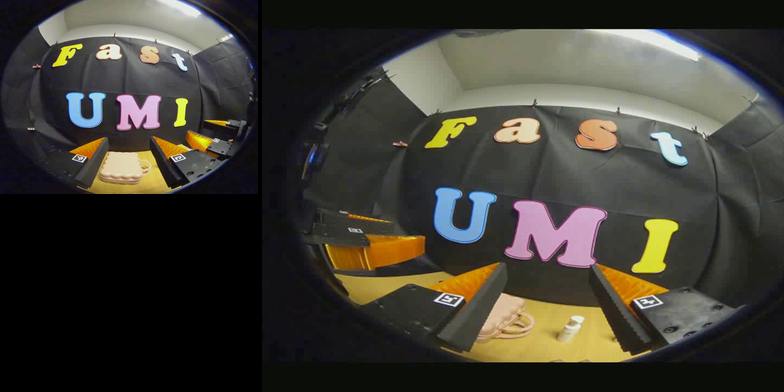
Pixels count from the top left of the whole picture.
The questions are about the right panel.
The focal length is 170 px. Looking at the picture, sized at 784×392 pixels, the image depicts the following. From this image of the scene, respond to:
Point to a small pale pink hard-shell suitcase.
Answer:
(502, 324)

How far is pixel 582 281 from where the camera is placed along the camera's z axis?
546mm

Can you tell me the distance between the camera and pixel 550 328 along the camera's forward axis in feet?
1.412

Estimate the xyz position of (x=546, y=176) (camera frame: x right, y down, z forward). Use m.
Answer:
(0.094, -0.091, 0.675)

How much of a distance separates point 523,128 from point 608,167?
476 mm

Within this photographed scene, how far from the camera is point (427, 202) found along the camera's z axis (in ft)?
2.444

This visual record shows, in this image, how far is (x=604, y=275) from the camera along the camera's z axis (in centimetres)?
10.2

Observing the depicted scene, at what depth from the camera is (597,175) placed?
616mm

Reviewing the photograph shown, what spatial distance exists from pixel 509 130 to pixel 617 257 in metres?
0.855

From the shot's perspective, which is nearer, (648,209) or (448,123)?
(648,209)

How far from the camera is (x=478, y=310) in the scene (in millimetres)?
69

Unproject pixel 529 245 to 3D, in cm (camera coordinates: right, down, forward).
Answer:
(2.5, 22.2, 62.8)

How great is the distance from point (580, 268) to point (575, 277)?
0.162 feet

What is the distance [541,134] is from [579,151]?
208 mm

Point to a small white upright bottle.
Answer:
(570,328)

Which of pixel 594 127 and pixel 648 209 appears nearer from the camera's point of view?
pixel 648 209

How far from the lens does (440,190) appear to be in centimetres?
75.6

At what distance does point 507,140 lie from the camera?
80.3 centimetres

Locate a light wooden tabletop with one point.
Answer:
(542, 340)
